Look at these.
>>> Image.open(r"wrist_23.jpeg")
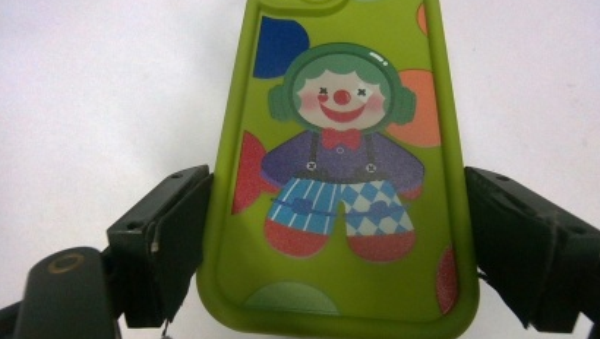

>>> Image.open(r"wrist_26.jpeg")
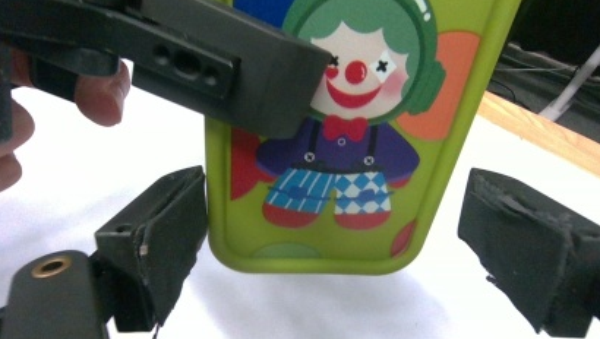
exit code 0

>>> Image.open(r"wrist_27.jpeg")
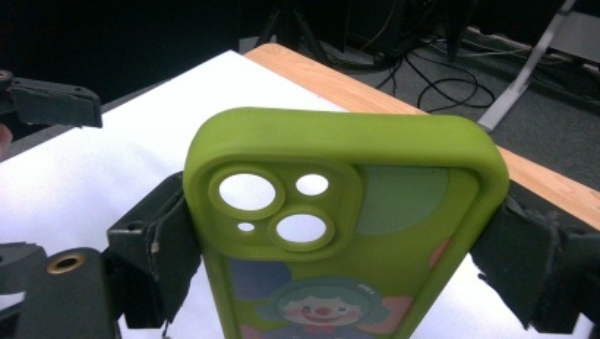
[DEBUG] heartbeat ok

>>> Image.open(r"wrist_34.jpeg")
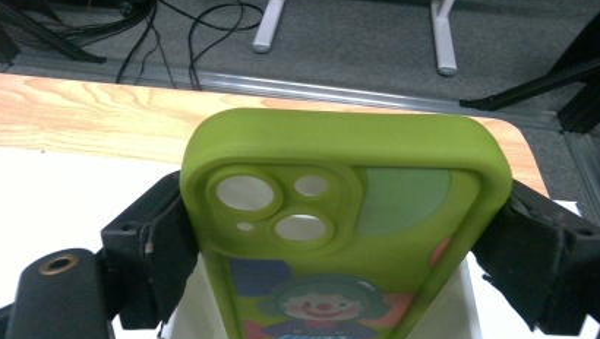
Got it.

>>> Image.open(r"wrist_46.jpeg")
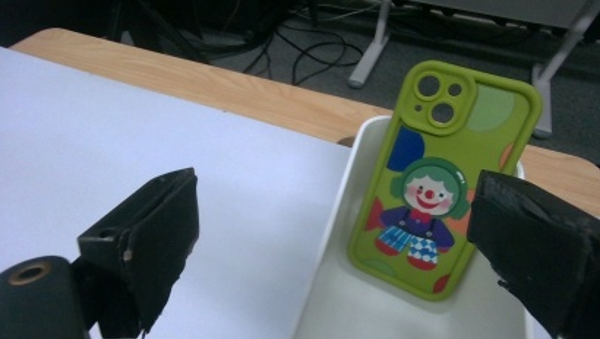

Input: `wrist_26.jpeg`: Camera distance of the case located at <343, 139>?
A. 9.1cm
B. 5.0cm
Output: A. 9.1cm
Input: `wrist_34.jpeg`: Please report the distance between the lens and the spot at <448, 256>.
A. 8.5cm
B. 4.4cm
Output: A. 8.5cm
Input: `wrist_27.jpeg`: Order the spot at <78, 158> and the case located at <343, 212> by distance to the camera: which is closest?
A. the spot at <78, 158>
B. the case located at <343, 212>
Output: B. the case located at <343, 212>
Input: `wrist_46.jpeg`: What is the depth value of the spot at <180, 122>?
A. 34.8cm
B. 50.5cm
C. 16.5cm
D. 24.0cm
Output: A. 34.8cm
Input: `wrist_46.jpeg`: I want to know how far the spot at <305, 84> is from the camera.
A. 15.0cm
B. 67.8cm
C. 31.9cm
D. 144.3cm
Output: D. 144.3cm
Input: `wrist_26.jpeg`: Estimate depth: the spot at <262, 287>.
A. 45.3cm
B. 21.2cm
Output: B. 21.2cm
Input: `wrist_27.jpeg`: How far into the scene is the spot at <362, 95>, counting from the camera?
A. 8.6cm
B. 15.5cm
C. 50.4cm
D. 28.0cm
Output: C. 50.4cm
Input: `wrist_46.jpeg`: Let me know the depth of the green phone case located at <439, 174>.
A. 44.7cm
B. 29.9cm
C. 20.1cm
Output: C. 20.1cm
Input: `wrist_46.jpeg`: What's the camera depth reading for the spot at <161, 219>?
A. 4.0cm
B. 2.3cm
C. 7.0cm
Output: C. 7.0cm
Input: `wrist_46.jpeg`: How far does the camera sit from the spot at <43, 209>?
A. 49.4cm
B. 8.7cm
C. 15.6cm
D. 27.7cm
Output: D. 27.7cm
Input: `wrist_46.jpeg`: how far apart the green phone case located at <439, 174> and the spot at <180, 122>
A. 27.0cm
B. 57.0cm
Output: A. 27.0cm
